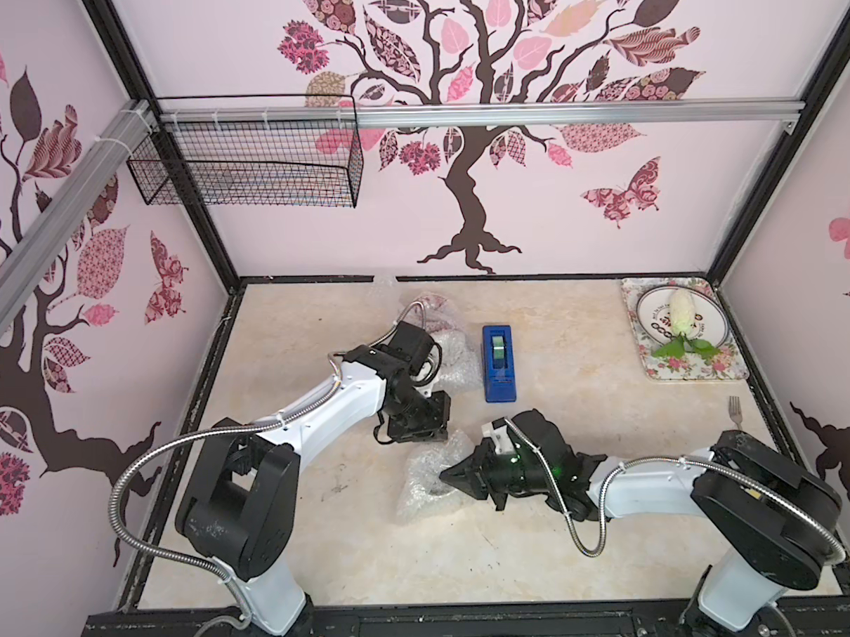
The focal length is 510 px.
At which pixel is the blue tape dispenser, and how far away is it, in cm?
(500, 368), 100.1 cm
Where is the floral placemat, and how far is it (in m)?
(685, 332), 1.087 m
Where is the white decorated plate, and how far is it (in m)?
(711, 322), 1.131 m
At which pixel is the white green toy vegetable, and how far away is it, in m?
(681, 302), 1.126 m
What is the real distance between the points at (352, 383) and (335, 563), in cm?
40.1
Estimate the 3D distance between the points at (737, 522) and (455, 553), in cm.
49.5
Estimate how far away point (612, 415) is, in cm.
99.7
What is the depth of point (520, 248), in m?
1.235
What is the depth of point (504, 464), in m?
0.761
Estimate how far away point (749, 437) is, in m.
0.512
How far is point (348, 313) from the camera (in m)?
1.156
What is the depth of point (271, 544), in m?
0.484
